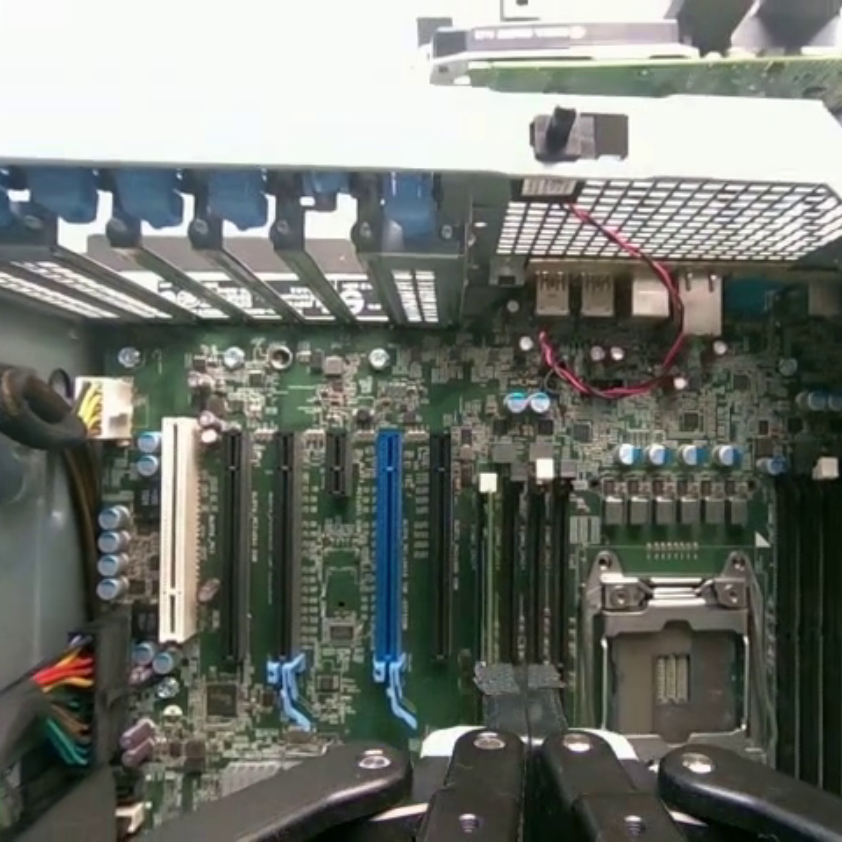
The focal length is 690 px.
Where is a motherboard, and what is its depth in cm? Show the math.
Pixel: (383, 516)
Edge pixels: (106, 579), (773, 521)
Apparent size = sqrt((773 - 106)^2 + (579 - 521)^2) = 670 px
True size: about 27.2 cm
Depth = focal length * true size / apparent size = 690 * 27.2 / 670 = 28.0 cm
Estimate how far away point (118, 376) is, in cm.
27.9
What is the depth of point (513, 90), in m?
0.24
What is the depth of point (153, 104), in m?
0.13
